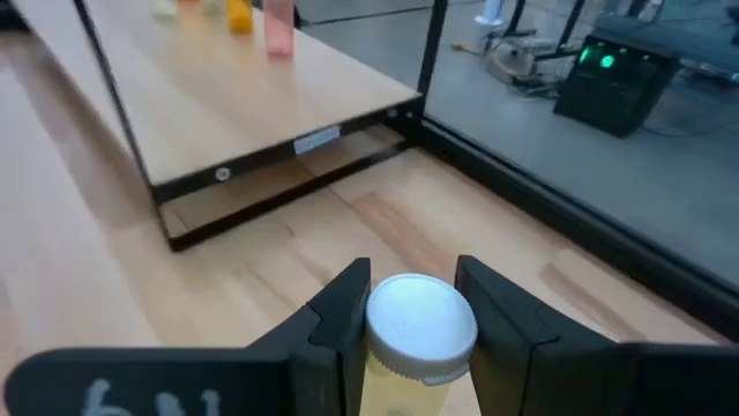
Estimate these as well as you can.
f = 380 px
Q: Before the grasp: does the white cap fit within a 1 centimetre grip aperture? Write 1 for yes and 0 for no.
A: 0
Q: Where along the depth axis is the white cap, counting from the camera? Reply in plain English.
A: The white cap sits about 8.1 centimetres away.
